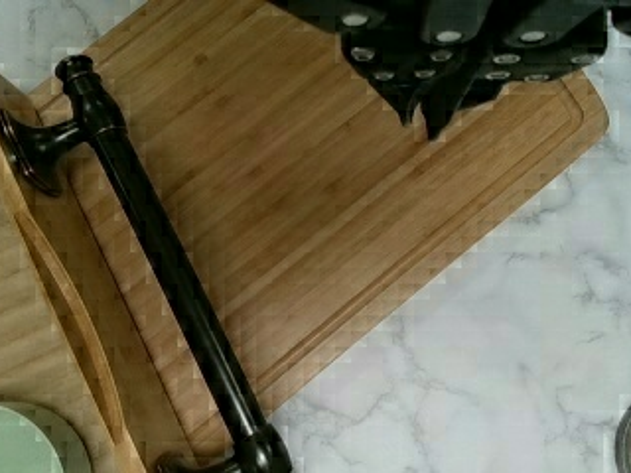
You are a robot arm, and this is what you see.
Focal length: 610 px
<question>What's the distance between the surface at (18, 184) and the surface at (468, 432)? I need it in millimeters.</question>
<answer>Best guess: 332 millimeters.</answer>
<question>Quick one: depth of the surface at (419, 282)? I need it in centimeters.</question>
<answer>Close to 43.6 centimeters.</answer>
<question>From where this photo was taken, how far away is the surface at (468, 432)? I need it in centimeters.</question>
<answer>Approximately 42.7 centimeters.</answer>
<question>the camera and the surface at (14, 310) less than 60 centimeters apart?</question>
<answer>Yes</answer>
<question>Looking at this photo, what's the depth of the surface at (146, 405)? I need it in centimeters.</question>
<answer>Its depth is about 36.5 centimeters.</answer>
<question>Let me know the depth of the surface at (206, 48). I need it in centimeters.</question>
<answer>Approximately 46.1 centimeters.</answer>
